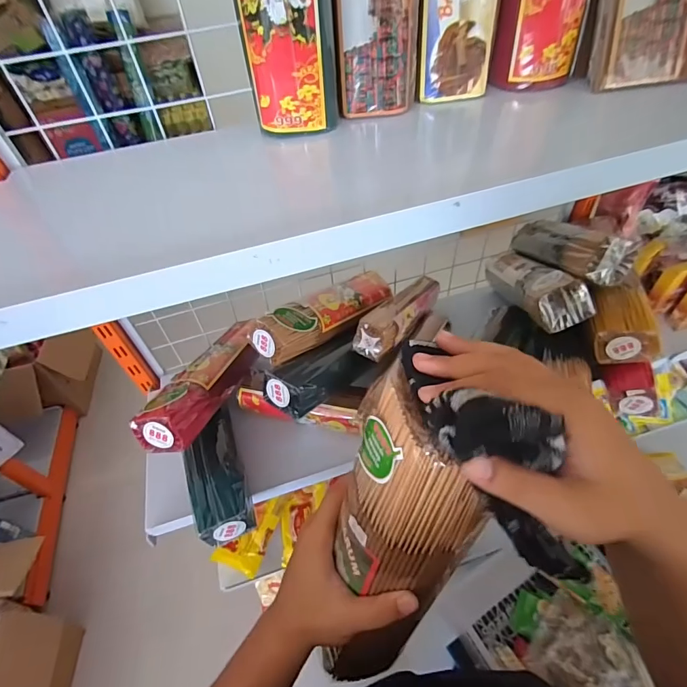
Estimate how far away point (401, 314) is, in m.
0.65
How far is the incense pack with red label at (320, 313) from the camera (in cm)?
61.9
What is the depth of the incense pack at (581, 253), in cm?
62.7
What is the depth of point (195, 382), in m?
0.58
